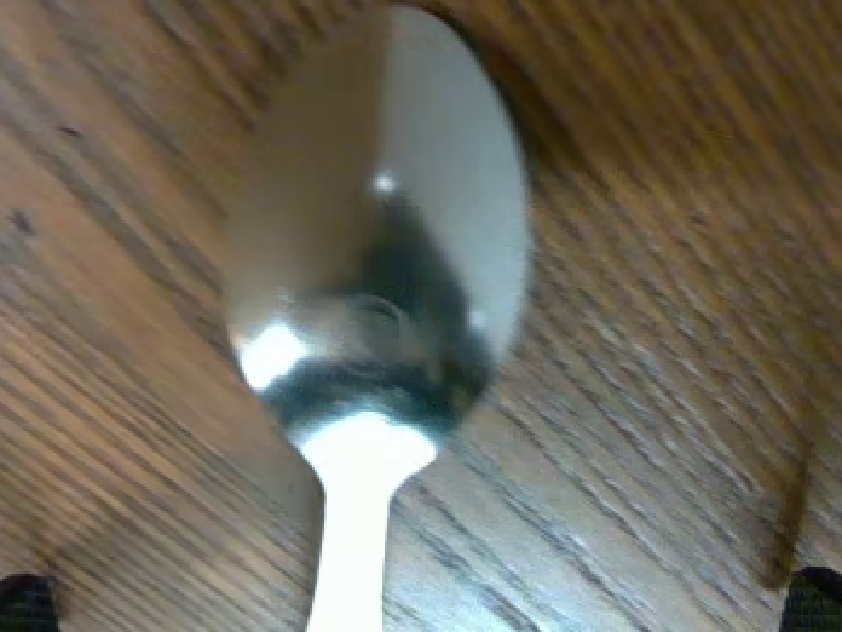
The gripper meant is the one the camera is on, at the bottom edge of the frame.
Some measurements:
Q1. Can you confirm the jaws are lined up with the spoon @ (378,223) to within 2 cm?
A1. No.

